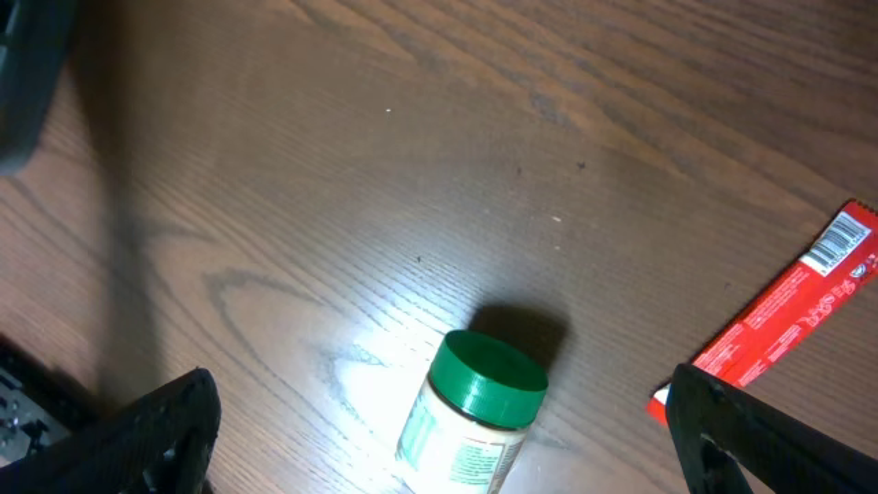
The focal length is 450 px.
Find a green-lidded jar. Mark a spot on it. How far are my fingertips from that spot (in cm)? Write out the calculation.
Where the fingertips would meet: at (433, 408), depth ≈ 9.5 cm
Green-lidded jar: at (486, 383), depth ≈ 23.1 cm
Forward = object depth - fingertip depth = 23.1 - 9.5 = 13.6 cm
Right of the fingertips ≈ 2.7 cm
Down from the fingertips ≈ 3.7 cm
Total distance = √(forward² + right² + down²) = √(13.6² + 2.7² + 3.7²) = 14.4 cm
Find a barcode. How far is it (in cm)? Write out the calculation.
Location: (845, 232)
Edges: (811, 267), (856, 221)
Apparent size = √((856 - 811)² + (267 - 221)²) = 64 px
Real size ≈ 3.2 cm
Distance from the camera = focal length × real size / apparent size = 450 × 3.2 / 64 = 22.5 cm
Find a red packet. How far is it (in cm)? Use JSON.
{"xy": [837, 266], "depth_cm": 23.0}
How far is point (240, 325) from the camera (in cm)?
35.2
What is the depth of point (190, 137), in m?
0.355
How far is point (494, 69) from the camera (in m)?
0.284
